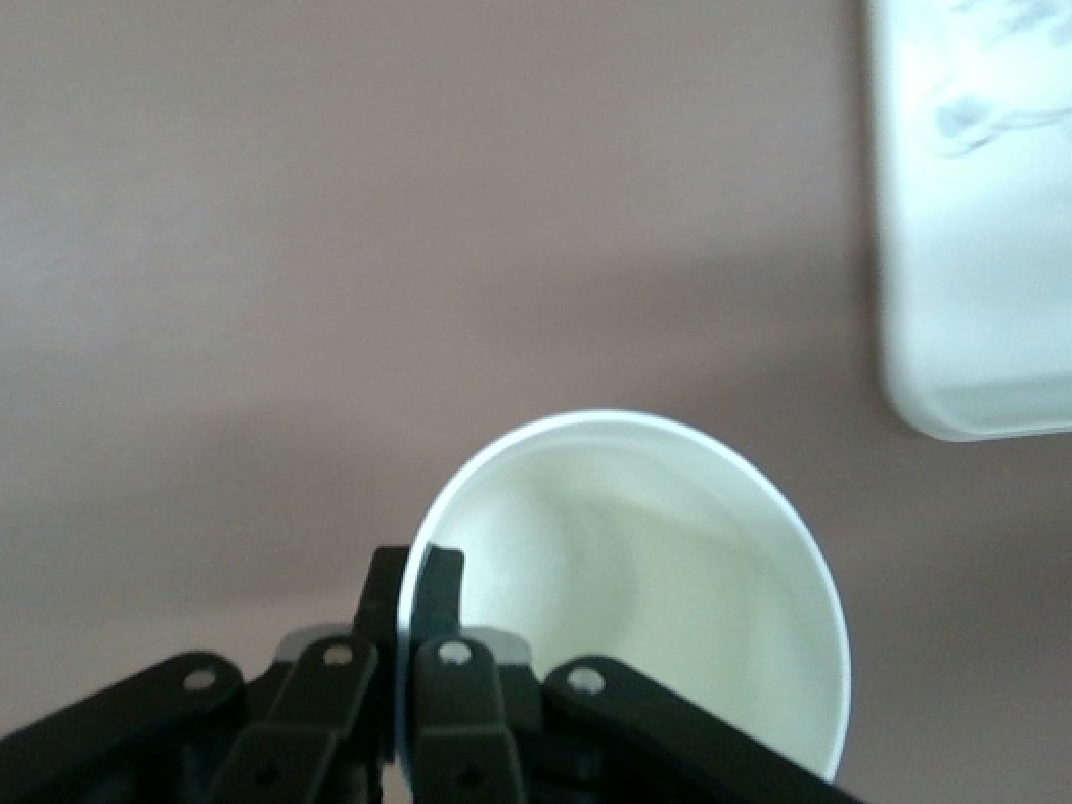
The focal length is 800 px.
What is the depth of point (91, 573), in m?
0.32
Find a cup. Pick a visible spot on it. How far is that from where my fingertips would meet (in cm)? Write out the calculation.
Where the fingertips would meet: at (414, 621), depth ≈ 16.4 cm
Cup: at (618, 537), depth ≈ 19.3 cm
Forward = object depth - fingertip depth = 19.3 - 16.4 = 2.9 cm
Right of the fingertips ≈ 4.8 cm
Down from the fingertips ≈ -1.0 cm
Total distance = √(forward² + right² + down²) = √(2.9² + 4.8² + (-1.0)²) = 5.7 cm
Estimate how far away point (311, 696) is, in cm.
10.7
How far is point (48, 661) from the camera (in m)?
0.32
